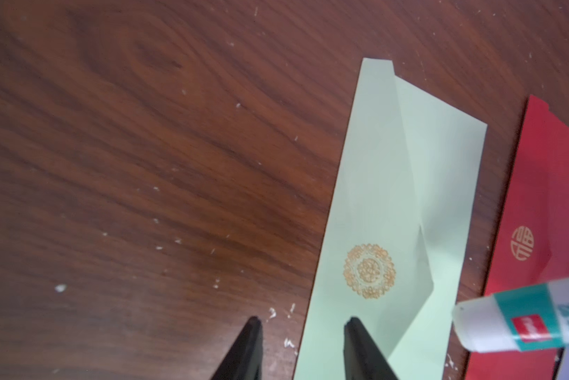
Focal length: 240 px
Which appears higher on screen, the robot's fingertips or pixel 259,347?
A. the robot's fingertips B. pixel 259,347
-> A.
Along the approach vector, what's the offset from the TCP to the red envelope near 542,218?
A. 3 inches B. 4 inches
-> B.
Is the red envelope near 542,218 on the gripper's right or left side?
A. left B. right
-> B.
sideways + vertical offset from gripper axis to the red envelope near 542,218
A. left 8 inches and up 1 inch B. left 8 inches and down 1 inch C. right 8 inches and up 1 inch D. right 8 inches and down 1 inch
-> D.
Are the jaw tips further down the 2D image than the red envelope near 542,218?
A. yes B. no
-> A.
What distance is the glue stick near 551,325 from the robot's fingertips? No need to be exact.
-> 4 inches
